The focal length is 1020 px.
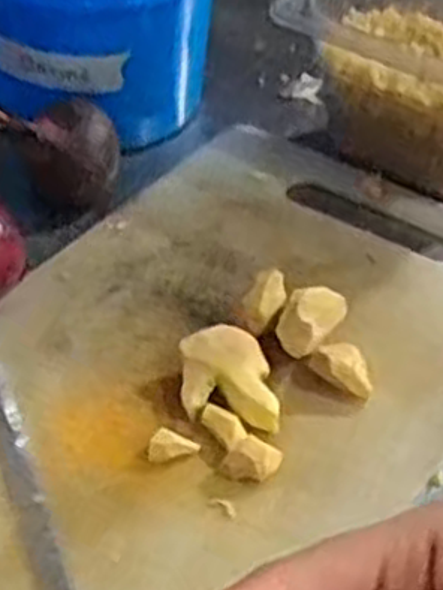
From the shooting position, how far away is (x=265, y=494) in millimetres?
454

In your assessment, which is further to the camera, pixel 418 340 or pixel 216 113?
pixel 216 113

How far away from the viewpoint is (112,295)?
0.568 meters

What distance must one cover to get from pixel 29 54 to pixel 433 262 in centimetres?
26.5

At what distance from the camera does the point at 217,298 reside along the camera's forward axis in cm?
55.5

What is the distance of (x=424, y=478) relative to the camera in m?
0.467

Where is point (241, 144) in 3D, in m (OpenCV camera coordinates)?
(0.013, -0.095, 0.678)

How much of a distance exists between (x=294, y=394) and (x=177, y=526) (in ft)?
0.316

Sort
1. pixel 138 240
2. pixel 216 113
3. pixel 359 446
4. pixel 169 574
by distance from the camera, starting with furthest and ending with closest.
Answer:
pixel 216 113 → pixel 138 240 → pixel 359 446 → pixel 169 574

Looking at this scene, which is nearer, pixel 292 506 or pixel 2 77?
pixel 292 506

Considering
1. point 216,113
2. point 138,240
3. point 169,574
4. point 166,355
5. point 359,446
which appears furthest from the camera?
point 216,113

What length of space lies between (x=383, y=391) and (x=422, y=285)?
0.087 m

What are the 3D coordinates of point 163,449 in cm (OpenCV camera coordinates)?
(-2.7, 7.2, 46.8)

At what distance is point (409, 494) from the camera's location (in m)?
0.460

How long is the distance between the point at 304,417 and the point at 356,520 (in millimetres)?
61

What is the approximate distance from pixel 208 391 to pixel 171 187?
0.635ft

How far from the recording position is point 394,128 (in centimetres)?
61.0

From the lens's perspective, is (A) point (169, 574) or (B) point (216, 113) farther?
(B) point (216, 113)

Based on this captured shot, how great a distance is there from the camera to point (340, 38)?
1.922 feet

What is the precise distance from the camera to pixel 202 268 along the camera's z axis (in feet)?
1.904

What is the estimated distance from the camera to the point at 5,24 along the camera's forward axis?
614 mm

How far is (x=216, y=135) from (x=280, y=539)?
1.068 ft

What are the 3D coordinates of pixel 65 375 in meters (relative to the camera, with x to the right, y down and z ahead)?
(-0.080, 0.041, 0.519)
